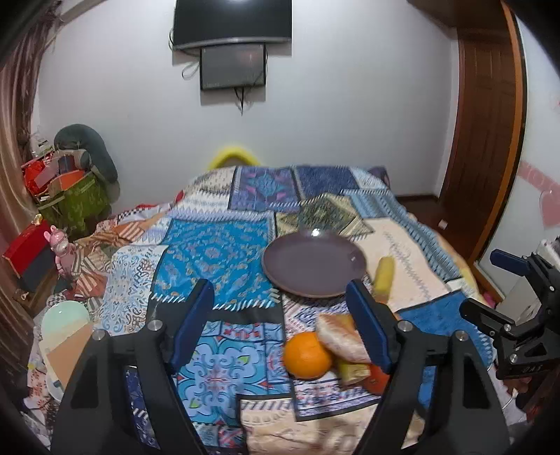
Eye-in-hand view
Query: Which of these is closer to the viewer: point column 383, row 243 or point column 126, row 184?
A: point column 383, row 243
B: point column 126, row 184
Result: A: point column 383, row 243
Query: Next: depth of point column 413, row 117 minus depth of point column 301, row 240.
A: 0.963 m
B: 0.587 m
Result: A: 0.963 m
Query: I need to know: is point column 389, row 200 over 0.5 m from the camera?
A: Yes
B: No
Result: A: Yes
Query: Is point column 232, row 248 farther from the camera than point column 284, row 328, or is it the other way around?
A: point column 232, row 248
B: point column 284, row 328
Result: A: point column 232, row 248
